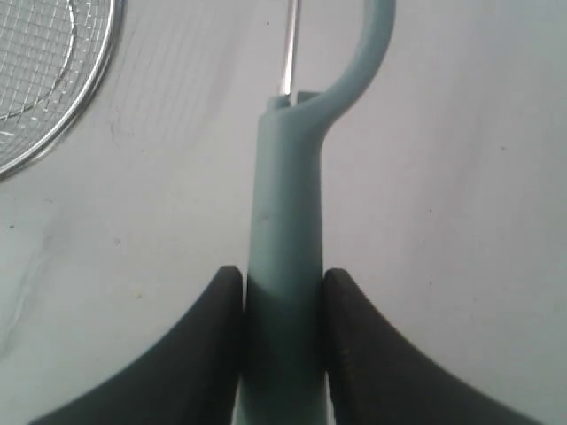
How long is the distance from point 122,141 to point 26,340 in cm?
12.5

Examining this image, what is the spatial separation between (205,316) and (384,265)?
0.178 m

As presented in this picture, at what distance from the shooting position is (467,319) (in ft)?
0.826

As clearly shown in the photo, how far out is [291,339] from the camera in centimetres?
10.1

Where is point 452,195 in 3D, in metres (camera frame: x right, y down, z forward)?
(0.097, 0.001, 0.252)

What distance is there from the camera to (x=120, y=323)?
250 mm

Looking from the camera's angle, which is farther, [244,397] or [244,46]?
[244,46]

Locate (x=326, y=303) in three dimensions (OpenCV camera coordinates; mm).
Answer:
(10, 26, 102)

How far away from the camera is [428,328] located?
0.252 meters

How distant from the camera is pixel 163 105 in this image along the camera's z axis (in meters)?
0.251

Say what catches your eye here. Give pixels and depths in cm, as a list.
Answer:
- peeler (286, 221): 11.0 cm

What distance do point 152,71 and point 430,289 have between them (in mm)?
202

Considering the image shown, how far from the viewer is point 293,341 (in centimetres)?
10.1

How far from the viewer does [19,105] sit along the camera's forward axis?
0.244m

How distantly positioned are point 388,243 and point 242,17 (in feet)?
0.507

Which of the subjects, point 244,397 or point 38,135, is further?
point 38,135

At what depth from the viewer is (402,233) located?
0.827 feet
